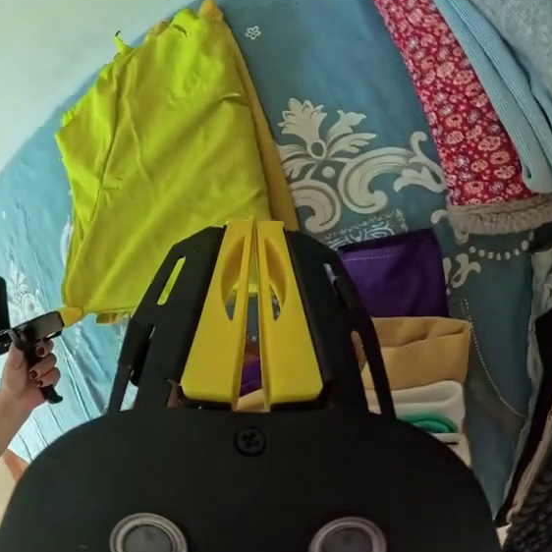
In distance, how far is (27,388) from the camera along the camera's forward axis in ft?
0.802

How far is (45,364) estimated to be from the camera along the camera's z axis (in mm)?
262

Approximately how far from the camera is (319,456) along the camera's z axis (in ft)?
0.163

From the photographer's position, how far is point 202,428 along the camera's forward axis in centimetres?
5.2

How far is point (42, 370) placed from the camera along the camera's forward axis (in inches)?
10.15

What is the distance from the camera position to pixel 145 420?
2.00 inches

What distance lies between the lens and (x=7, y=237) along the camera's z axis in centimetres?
46.9

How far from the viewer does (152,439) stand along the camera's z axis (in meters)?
0.048

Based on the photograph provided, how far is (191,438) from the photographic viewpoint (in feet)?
0.163
